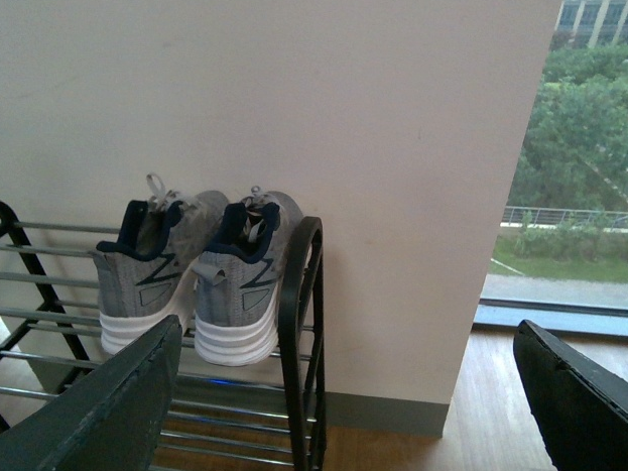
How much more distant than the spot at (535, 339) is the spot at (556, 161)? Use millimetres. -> about 851 mm
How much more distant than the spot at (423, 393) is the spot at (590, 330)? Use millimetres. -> about 454 mm
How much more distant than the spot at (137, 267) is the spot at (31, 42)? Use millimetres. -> about 125 mm
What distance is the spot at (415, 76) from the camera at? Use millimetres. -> about 445 mm
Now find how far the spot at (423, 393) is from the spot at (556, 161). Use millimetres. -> about 637 mm
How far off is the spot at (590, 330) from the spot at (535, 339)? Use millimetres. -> about 1344 mm
